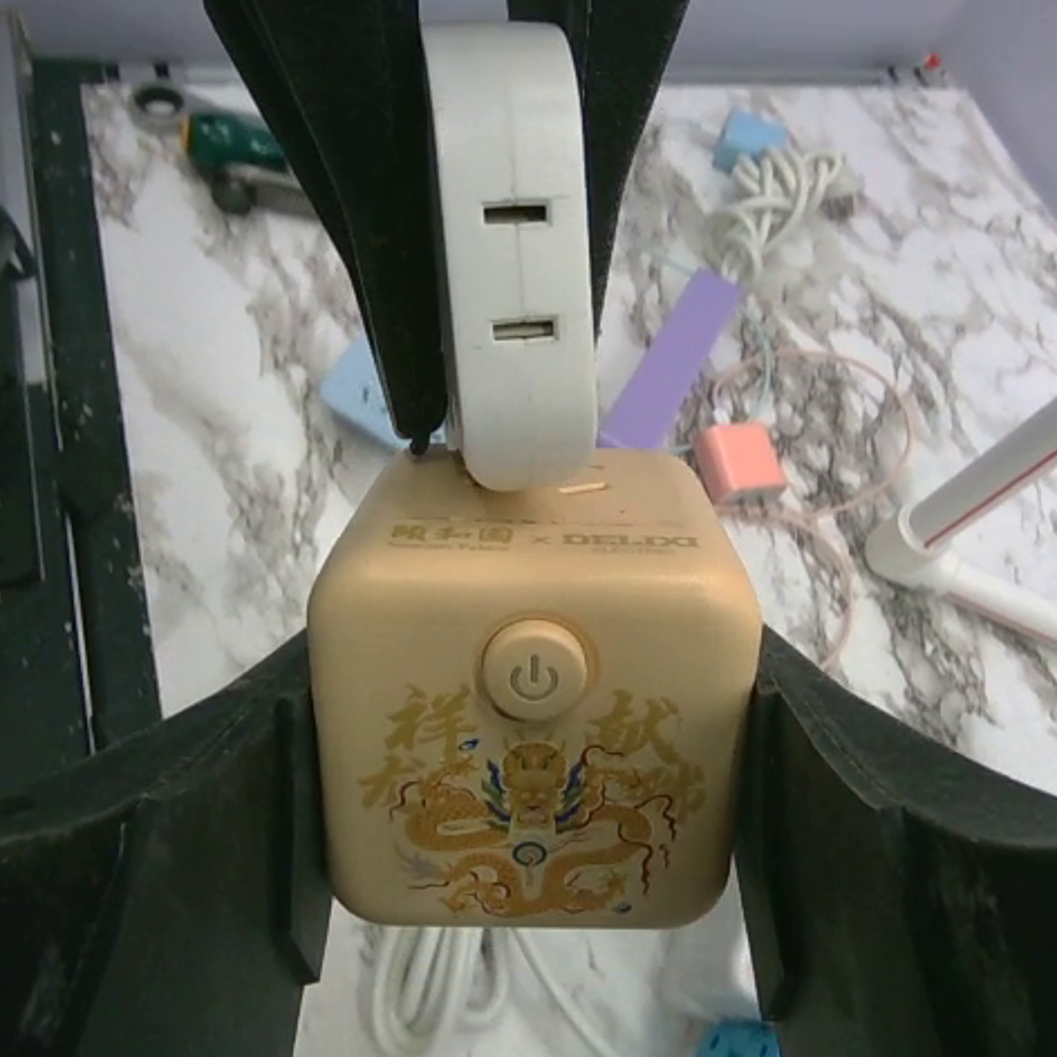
### If a function returns true when its first argument is farther from the camera, does `check(the light blue power strip near (350, 390), the white adapter near (518, 345))` return true?
Yes

### Suppose the image is rotated 180 degrees. Which of the beige cube adapter near (534, 659) or the white adapter near (518, 345) would end up nearer the top edge?
The beige cube adapter

### If the photo were flipped upside down, which of the beige cube adapter near (534, 659) or the white adapter near (518, 345) would end up nearer the top edge?
The beige cube adapter

### Of the statements the purple strip near (643, 417) is nearer or the beige cube adapter near (534, 659) is nearer, regarding closeness to the lens, which one holds?
The beige cube adapter is nearer

### A crop window is centered on the purple strip near (643, 417). To re-center it on the light blue power strip near (350, 390), which way should it slide, right or left?
Left

